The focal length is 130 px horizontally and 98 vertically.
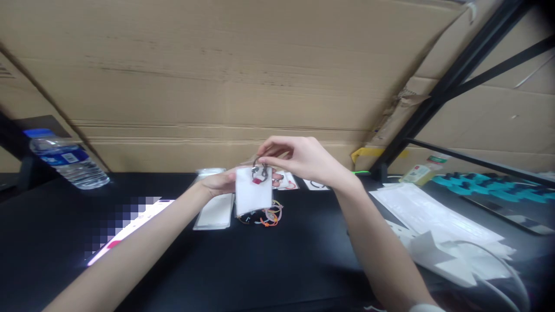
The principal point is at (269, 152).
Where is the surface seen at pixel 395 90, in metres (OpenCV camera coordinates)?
(0.371, -0.242, 0.394)

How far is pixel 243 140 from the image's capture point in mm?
455

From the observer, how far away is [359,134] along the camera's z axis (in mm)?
492

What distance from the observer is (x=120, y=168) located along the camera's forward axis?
0.462m

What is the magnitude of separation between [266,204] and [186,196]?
0.161 m

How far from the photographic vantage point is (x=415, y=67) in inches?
13.96

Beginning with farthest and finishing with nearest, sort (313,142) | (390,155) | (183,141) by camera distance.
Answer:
(390,155) → (183,141) → (313,142)

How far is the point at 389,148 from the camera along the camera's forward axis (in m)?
0.495

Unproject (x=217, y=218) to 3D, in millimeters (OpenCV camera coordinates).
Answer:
(-125, 205, 314)

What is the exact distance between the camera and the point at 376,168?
55.5 cm

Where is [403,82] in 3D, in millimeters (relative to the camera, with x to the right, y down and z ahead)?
(382, -265, 383)

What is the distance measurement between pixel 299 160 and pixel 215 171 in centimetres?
34.3

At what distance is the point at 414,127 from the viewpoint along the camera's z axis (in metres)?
0.435

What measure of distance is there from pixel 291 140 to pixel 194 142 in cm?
37.4

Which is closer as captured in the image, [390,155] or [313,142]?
[313,142]

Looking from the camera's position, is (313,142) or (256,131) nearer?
(313,142)

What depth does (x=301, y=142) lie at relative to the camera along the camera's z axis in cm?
19.1

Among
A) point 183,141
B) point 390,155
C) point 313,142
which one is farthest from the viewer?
point 390,155

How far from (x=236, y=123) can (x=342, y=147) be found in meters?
0.404

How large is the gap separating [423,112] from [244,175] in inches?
22.90

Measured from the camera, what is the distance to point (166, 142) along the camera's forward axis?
17.07 inches

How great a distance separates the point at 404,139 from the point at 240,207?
1.968 ft
